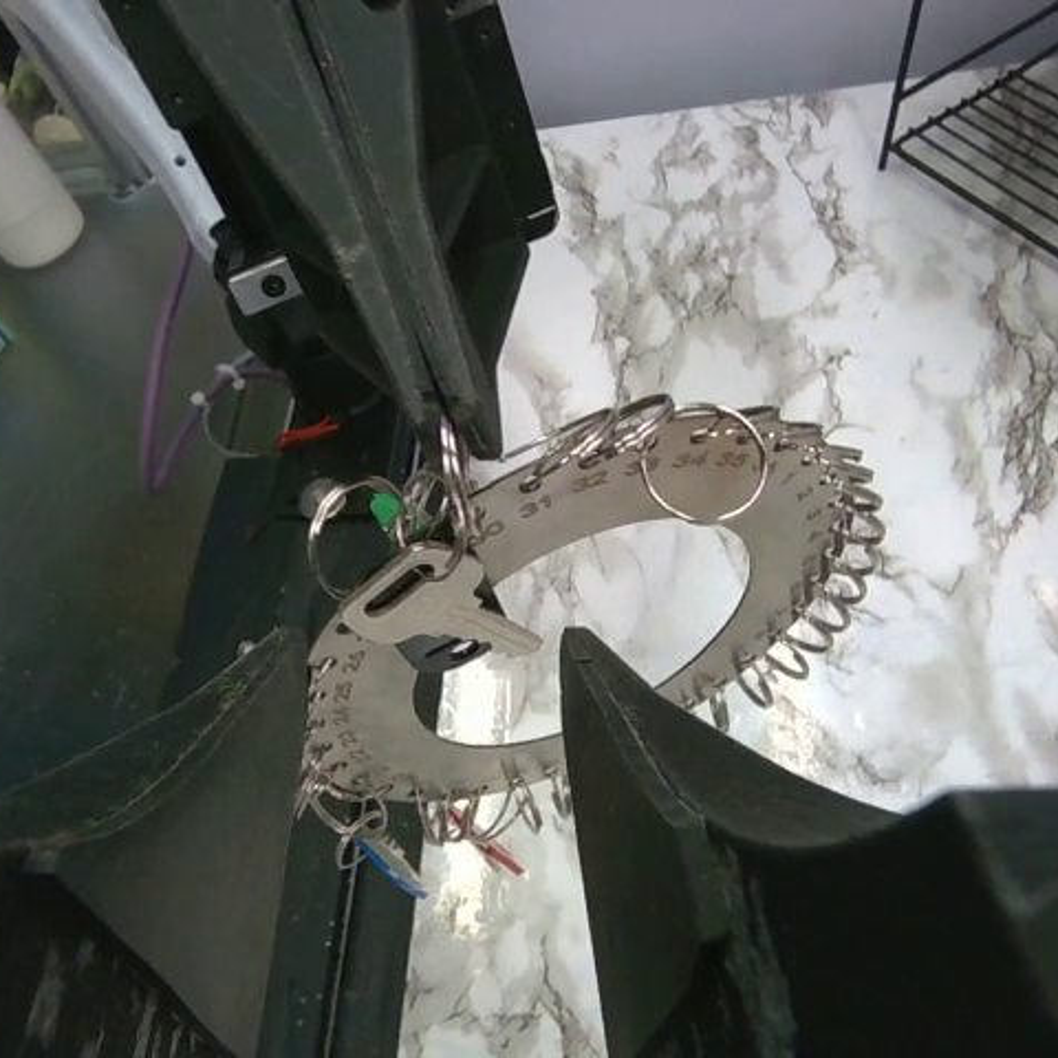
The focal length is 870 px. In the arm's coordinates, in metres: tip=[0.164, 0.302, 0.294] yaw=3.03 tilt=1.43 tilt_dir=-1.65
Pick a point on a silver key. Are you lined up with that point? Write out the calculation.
Silver key: at (428, 600)
Going straight down, the gripper lands at: (507, 780)
Offset right in the image ≈ 0.000 m
Offset up in the image ≈ 0.008 m
Image right, in the arm's axes = (cos(yaw), sin(yaw)) = (cos(3.03), sin(3.03)) = (-0.994, 0.111)
Image up, in the arm's axes = (-sin(yaw), cos(yaw)) = (-0.111, -0.994)
Move = offset right × image right + offset up × image up = 0.000 × (-0.994, 0.111) + 0.008 × (-0.111, -0.994) = (-0.001, -0.008) m
New position = tip + move = (0.164, 0.302) + (-0.001, -0.008) = (0.163, 0.294) m
Length of the move = √((-0.001)² + (-0.008)²) = 0.008 m
Lined up (within 0.02 m)? 0.008 < 0.02, so yes
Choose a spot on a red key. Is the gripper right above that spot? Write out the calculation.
Red key: at (497, 851)
Going straight down, the gripper lands at: (507, 780)
Offset right in the image ≈ -0.035 m
Offset up in the image ≈ 0.023 m (measured in the arm's xy plane; from this camera angle, the point appears below the landing spot)
Image right, in the arm's axes = (cos(yaw), sin(yaw)) = (cos(3.03), sin(3.03)) = (-0.994, 0.111)
Image up, in the arm's axes = (-sin(yaw), cos(yaw)) = (-0.111, -0.994)
Move = offset right × image right + offset up × image up = -0.035 × (-0.994, 0.111) + 0.023 × (-0.111, -0.994) = (0.032, -0.027) m
New position = tip + move = (0.164, 0.302) + (0.032, -0.027) = (0.196, 0.275) m
Length of the move = √(0.032² + (-0.027)²) = 0.042 m
Lined up (within 0.02 m)? 0.042 ≥ 0.02, so no
